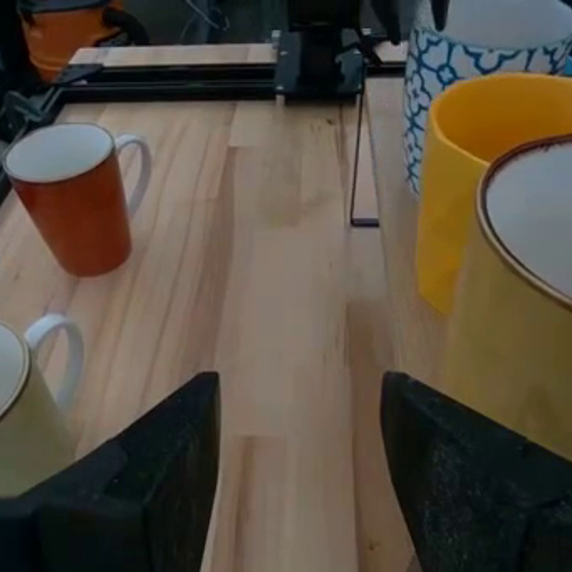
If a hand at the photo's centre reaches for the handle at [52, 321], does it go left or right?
Left.

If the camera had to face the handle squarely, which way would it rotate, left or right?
Left.

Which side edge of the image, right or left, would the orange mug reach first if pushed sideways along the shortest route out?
Left.

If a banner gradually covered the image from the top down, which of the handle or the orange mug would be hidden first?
The orange mug.

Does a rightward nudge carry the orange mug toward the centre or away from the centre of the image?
Toward the centre.

